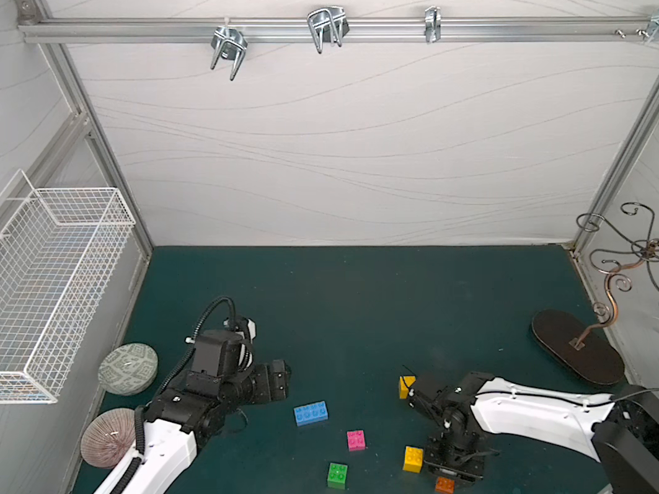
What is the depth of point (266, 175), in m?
1.086
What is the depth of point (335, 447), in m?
0.885
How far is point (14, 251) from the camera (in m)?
0.727
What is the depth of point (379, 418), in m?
0.922
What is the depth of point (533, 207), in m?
1.182
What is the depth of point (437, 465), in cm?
76.3
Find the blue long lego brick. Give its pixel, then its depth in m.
(306, 414), 0.916 m
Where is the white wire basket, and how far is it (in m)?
(2, 317), 0.693 m
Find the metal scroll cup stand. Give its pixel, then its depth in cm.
(622, 261), 81.4 cm
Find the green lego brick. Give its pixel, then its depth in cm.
(338, 473), 81.8 cm
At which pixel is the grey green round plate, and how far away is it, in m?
(126, 369), 0.977 m
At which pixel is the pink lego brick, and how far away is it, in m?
(356, 438), 0.881 m
